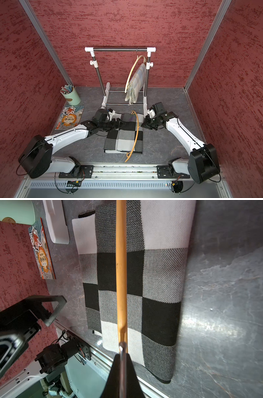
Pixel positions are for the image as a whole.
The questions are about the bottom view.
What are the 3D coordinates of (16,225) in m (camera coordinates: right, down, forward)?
(-0.564, -0.337, 0.484)

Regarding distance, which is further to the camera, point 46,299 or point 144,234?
point 46,299

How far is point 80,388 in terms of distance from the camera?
0.684 metres

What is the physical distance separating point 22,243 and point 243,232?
2.626 feet

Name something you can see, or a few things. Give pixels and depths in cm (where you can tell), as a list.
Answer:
- hanger [121, 268]
- scarf [158, 268]: 16.7 cm

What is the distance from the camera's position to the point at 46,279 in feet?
1.799

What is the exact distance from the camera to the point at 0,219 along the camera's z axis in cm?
37.0

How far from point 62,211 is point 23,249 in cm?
41.9

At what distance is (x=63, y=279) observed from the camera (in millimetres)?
428

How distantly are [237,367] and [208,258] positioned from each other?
14.6 cm

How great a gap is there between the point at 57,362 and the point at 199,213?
1.755ft

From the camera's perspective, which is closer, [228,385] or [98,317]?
[228,385]

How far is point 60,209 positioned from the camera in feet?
0.959

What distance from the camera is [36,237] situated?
46.5cm

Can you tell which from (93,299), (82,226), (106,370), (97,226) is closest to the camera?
(97,226)

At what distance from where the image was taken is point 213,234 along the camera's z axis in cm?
14.3

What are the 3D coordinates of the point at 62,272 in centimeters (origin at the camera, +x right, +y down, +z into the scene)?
(-28.0, -9.8, 41.8)

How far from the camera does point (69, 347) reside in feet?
1.474
